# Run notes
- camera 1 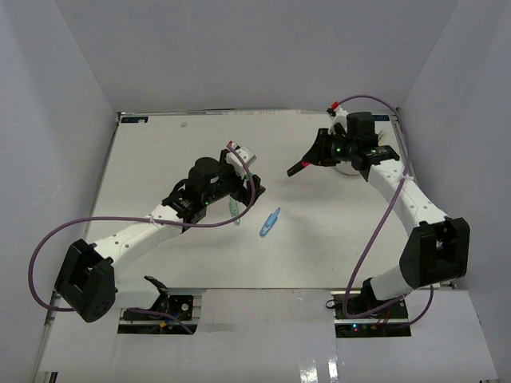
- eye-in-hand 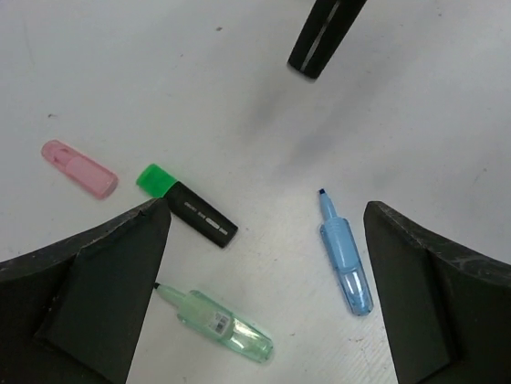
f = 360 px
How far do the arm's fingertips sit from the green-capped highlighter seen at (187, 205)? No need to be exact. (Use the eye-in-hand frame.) ~20 cm
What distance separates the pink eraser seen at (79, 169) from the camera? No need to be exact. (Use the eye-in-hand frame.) ~34 cm
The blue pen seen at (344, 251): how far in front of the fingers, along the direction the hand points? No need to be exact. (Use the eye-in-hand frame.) ~6 cm
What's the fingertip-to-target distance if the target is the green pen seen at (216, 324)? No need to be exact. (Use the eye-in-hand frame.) ~19 cm
